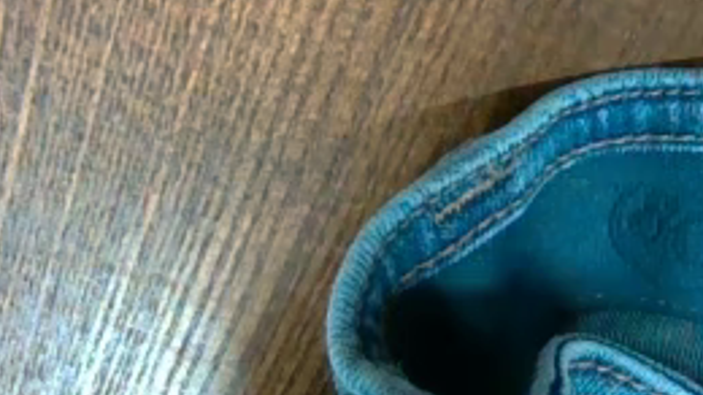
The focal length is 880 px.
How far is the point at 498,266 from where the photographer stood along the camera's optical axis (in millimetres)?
111

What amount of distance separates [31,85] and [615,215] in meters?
0.07

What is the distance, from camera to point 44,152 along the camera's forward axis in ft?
0.36

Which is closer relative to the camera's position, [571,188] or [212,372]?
[571,188]

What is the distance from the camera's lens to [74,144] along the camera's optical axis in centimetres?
11.0

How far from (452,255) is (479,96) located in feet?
0.07

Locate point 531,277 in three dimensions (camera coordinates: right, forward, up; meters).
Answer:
(0.024, 0.113, -0.010)

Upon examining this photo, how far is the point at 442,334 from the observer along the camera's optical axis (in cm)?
11.3

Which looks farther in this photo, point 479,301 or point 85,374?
point 85,374

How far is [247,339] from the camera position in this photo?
13.1cm

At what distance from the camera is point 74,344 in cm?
12.9

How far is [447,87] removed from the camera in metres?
0.11

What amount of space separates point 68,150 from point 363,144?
3.5 centimetres

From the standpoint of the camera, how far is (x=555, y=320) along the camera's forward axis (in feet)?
0.38

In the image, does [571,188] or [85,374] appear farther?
[85,374]

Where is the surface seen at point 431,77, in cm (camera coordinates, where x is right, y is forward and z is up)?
(1.0, 10.7, 1.5)

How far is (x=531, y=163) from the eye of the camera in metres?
0.11

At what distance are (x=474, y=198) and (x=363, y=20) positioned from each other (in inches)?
0.99

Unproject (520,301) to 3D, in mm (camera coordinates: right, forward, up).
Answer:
(22, 114, -14)

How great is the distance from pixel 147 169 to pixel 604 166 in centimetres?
5.7
